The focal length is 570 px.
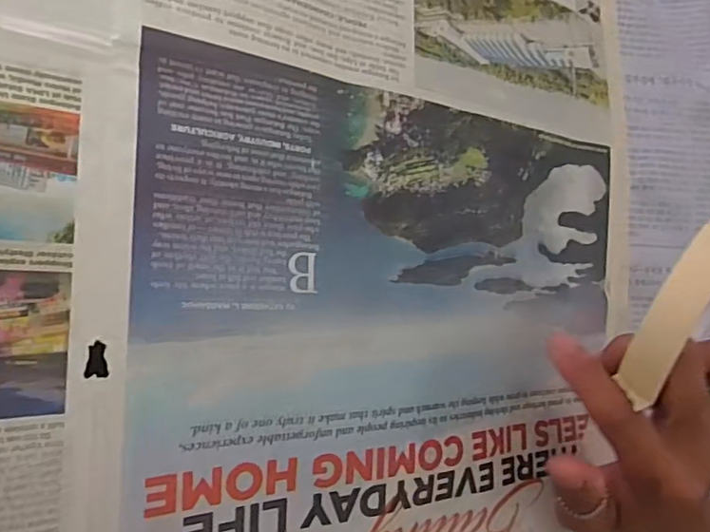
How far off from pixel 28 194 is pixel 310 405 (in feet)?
0.451

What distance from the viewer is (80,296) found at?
0.699 ft

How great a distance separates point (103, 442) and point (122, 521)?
0.030 meters

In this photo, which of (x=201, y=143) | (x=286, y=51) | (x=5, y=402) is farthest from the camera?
(x=286, y=51)

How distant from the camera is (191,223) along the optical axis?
233 mm

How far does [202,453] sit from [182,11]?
7.13 inches

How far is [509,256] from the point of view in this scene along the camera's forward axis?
321 millimetres

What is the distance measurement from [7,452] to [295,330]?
111mm

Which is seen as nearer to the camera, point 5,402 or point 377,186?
point 5,402

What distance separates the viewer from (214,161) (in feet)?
0.785

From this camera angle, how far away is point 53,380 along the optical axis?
206 mm

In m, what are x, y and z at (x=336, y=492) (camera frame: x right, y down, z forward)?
(-0.008, 0.103, 0.260)

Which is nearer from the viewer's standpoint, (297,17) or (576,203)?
(297,17)

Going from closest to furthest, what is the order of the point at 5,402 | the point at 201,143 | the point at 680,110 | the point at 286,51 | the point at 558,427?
the point at 5,402
the point at 201,143
the point at 286,51
the point at 558,427
the point at 680,110

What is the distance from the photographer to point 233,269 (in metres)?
0.240

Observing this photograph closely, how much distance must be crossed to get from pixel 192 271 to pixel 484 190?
166 millimetres

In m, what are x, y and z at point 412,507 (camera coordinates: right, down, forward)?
(0.028, 0.119, 0.281)

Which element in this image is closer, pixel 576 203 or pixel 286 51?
pixel 286 51

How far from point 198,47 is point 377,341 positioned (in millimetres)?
151

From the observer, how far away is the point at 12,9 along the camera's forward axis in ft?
0.690

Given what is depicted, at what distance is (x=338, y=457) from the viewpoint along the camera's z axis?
0.260m

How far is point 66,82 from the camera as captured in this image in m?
0.217

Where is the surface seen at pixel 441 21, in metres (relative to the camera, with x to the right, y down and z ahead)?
(0.047, -0.133, 0.309)
